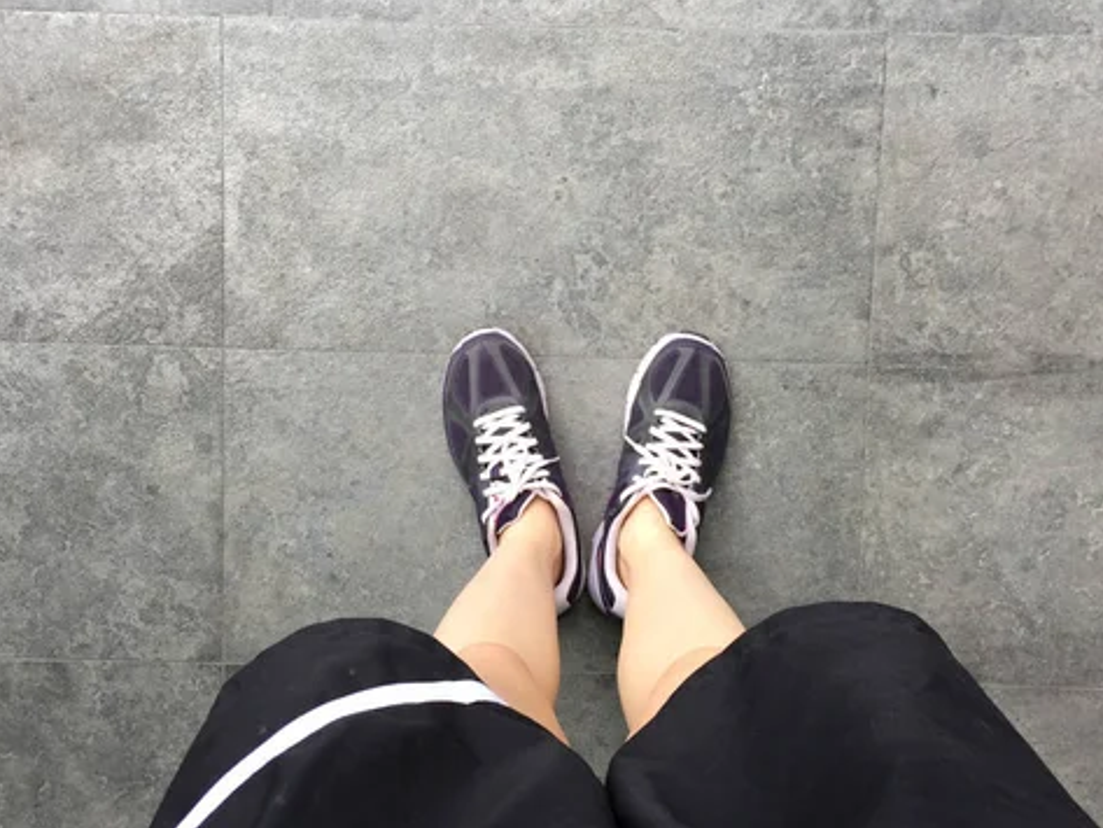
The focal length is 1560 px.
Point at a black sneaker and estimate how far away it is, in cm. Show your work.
Pixel: (507, 444)
Edges: (469, 334), (563, 609)
Span in the image = √((563 − 469)² + (609 − 334)²) = 291 px
Physical span ≈ 26.0 cm
Depth = focal length × physical span ÷ span in the image = 1560 × 26.0 ÷ 291 = 139.4 cm
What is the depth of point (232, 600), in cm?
141.9
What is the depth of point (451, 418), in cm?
140.4
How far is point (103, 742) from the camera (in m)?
1.43
